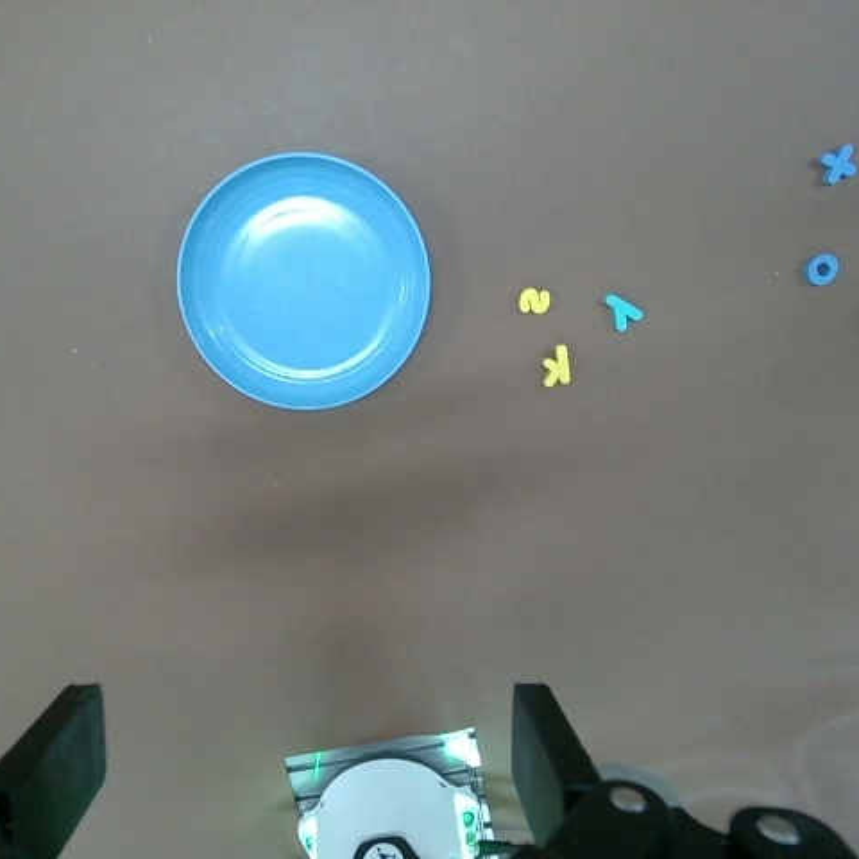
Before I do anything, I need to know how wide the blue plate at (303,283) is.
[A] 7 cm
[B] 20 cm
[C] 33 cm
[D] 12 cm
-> B
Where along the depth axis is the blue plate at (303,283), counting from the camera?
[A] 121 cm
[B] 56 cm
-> B
